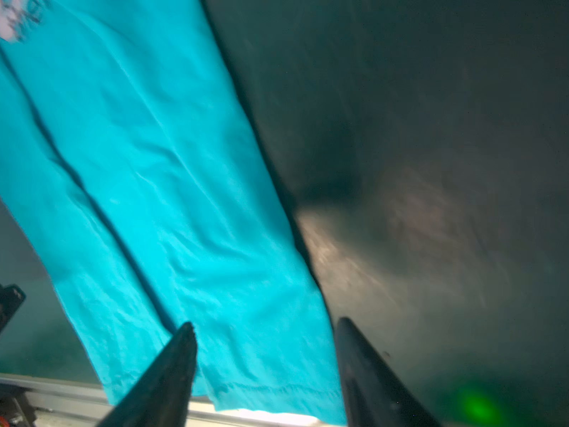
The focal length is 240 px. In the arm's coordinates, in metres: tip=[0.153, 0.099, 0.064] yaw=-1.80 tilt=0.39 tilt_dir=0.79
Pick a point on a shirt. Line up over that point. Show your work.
Shirt: at (158, 185)
Spot straight below the gripper: (286, 269)
Offset right in the picture ≈ -0.087 m
Offset up in the picture ≈ 0.042 m
Picture right, in the arm's axes = (cos(yaw), sin(yaw)) = (cos(-1.80), sin(-1.80)) = (-0.227, -0.974)
Picture up, in the arm's axes = (-sin(yaw), cos(yaw)) = (0.974, -0.227)
Move = offset right * picture right + offset up * picture up = -0.087 * (-0.227, -0.974) + 0.042 * (0.974, -0.227) = (0.061, 0.075) m
Goal = tip + move = (0.153, 0.099) + (0.061, 0.075) = (0.214, 0.174) m
Distance to move = sqrt(0.061^2 + 0.075^2) = 0.097 m
Lined up before the move (within 0.02 m)? 0.097 >= 0.02, so no
